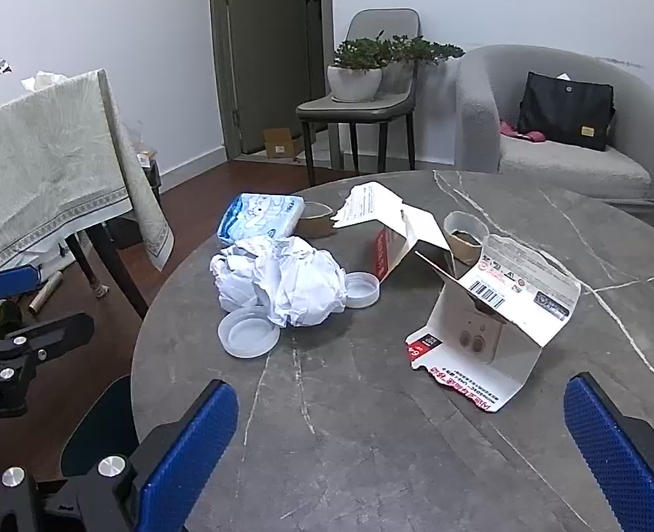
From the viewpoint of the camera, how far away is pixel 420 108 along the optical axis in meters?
1.705

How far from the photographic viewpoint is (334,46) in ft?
5.818

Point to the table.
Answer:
(630,345)

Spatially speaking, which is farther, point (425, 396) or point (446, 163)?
point (446, 163)

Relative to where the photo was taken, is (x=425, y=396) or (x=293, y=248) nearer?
(x=425, y=396)

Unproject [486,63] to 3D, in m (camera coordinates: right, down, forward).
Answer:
(0.520, -0.699, 1.182)

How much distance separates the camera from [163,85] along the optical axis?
1988 mm

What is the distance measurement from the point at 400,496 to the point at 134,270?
1502 mm

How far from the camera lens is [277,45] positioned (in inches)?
95.45

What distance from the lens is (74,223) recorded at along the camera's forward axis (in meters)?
0.668

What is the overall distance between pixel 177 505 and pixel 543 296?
209 millimetres

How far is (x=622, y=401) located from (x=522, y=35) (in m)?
1.620

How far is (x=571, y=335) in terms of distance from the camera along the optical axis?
0.221 meters

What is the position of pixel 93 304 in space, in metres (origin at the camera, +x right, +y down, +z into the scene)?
(-0.845, 0.134, 1.271)

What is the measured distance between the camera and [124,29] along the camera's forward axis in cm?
165.0

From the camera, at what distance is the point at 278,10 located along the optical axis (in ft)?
7.571

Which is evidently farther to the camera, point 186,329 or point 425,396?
point 186,329

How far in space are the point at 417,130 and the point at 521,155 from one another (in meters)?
0.841
